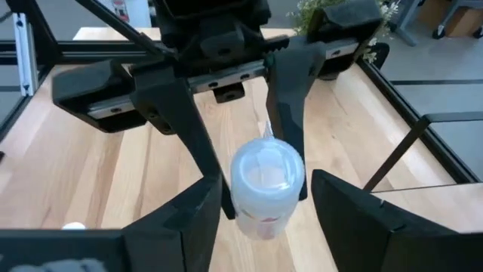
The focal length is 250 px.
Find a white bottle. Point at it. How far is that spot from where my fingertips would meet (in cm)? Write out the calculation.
Where the fingertips would meet: pixel (266, 178), depth: about 10.9 cm
White bottle: pixel (267, 163), depth: about 10.5 cm
Ahead = object depth - fingertip depth = 10.5 - 10.9 = -0.4 cm
Right of the fingertips: about 0.0 cm
Down from the fingertips: about -0.7 cm
Straight-line distance = sqrt(ahead^2 + right^2 + down^2) = sqrt((-0.4)^2 + 0.0^2 + (-0.7)^2) = 0.8 cm
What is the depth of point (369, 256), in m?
0.066
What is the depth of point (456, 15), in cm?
265.4
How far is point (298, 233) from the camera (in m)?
0.318
